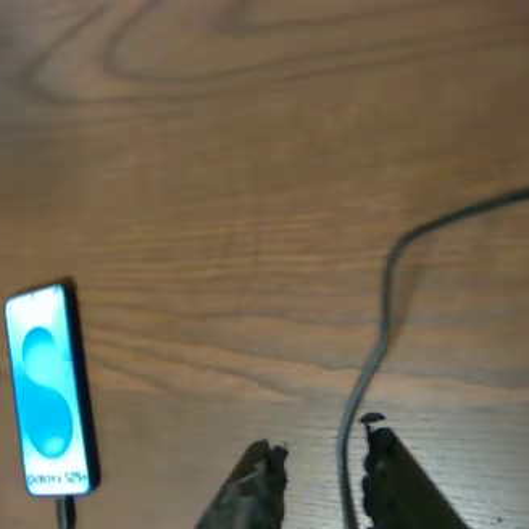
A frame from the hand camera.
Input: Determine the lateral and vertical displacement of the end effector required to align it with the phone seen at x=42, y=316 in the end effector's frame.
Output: 20.3 cm to the left; 11.5 cm down
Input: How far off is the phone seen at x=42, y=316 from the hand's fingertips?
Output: About 36.5 cm
